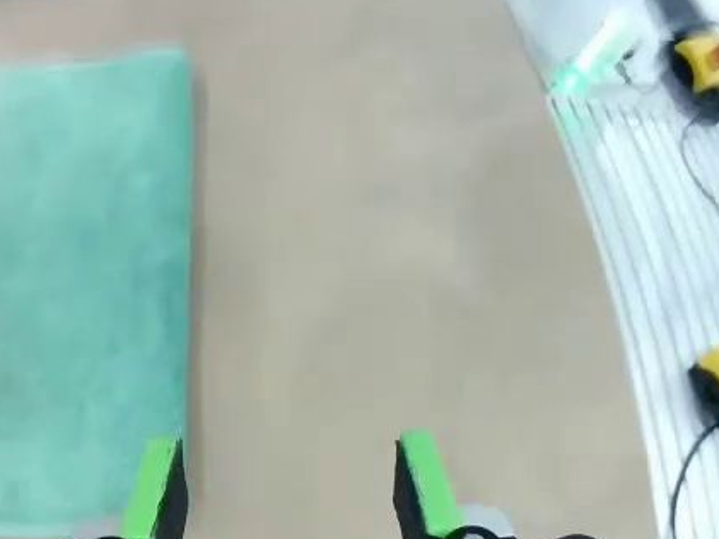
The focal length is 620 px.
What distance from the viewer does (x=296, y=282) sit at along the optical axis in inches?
16.00

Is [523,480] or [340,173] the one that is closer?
[523,480]

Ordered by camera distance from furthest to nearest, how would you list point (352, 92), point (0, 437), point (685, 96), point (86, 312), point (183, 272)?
point (685, 96), point (352, 92), point (183, 272), point (86, 312), point (0, 437)

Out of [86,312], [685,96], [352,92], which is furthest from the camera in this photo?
[685,96]

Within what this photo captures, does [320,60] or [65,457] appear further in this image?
[320,60]

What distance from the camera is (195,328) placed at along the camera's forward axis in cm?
37.5

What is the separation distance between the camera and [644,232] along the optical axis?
706 millimetres

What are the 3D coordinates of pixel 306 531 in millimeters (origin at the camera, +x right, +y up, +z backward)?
(-28, -151, -334)

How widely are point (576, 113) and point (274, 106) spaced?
46.8 centimetres

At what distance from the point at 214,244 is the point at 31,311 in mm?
129

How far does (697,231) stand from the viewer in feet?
2.417

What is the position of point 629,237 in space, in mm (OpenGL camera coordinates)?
(323, 40, -694)

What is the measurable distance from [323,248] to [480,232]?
0.402 feet

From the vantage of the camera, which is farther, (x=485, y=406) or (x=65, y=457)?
(x=485, y=406)

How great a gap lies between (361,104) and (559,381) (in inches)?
10.34

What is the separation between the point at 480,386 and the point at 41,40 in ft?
1.464

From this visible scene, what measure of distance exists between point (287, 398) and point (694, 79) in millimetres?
849

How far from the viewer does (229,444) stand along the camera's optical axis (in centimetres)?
34.7

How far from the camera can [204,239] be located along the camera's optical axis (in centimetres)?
40.5

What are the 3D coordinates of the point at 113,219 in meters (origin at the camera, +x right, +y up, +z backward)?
(-0.165, 0.035, -0.394)

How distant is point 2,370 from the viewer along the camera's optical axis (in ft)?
1.081

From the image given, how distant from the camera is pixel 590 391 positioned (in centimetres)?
42.3

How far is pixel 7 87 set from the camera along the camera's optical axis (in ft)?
1.389
